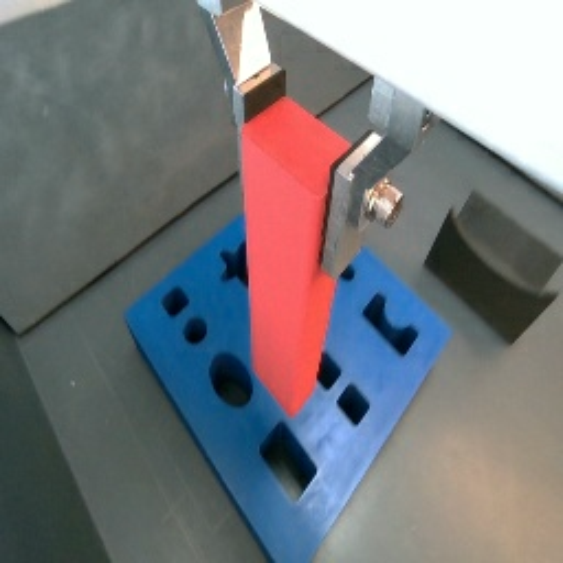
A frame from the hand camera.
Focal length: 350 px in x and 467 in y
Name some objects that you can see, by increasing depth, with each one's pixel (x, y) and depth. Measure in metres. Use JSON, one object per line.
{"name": "blue board with holes", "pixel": [289, 478], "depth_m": 0.317}
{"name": "black curved block", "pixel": [502, 271], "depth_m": 0.437}

